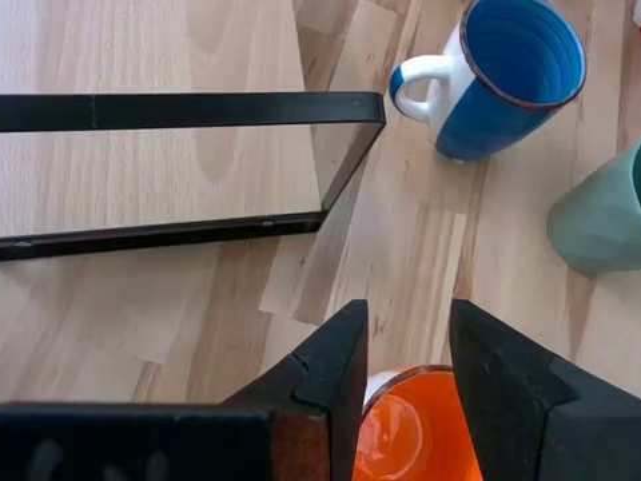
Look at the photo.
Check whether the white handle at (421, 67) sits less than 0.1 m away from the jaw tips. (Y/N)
N

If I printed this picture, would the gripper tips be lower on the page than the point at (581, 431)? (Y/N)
N

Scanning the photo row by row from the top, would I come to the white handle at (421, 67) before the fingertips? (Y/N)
Y

